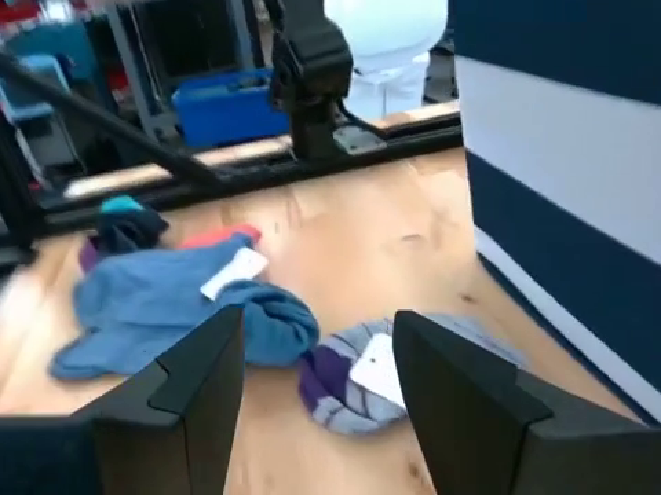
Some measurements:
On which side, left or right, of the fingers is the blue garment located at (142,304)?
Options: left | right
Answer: left
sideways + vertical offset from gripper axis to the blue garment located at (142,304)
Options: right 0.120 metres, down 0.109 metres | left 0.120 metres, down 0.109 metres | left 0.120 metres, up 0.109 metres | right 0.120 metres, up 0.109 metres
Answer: left 0.120 metres, down 0.109 metres
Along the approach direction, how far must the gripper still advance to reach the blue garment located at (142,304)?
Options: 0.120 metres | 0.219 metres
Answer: 0.219 metres
